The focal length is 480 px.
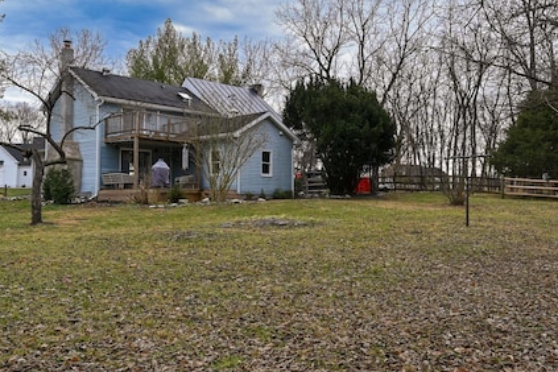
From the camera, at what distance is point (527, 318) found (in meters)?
4.91

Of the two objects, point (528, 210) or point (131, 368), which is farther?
point (528, 210)

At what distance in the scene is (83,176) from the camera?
66.9 ft

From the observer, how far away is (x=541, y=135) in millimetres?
22916

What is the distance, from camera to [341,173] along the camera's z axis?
2246cm

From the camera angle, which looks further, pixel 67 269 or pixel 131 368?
pixel 67 269

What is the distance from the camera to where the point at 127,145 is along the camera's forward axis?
67.5ft

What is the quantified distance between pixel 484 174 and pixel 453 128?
3.80 m

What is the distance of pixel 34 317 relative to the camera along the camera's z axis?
14.4 feet

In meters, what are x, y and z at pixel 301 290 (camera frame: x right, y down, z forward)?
(0.24, 1.20, 5.67)

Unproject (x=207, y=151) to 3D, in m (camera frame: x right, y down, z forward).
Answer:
(-2.87, -1.40, 19.08)

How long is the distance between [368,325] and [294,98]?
20.4 m

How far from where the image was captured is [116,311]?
15.3ft

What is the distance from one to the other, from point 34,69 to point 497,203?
675 inches

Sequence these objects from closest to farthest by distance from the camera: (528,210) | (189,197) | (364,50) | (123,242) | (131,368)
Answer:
1. (131,368)
2. (123,242)
3. (528,210)
4. (189,197)
5. (364,50)

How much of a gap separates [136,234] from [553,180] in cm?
2001

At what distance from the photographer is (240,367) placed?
11.5 ft

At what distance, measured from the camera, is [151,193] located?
59.8 feet

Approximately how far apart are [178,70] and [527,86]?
2788cm

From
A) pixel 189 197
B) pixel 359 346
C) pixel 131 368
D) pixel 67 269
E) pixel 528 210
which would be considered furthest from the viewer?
pixel 189 197

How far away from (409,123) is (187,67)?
15645 millimetres

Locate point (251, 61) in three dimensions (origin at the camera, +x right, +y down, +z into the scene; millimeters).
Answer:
(-1946, -8532, 32862)

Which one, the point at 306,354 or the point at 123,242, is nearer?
the point at 306,354
